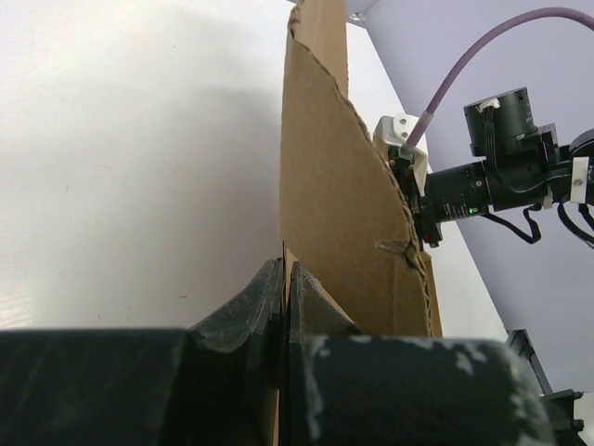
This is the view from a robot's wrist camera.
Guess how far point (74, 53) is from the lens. Around 320 mm
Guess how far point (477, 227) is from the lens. Around 743 mm
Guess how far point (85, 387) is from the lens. Around 31 mm
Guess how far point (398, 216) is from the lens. Around 99 mm
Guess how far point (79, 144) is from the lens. Around 294 mm
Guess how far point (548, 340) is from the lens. Around 696 mm
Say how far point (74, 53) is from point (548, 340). Around 863 mm
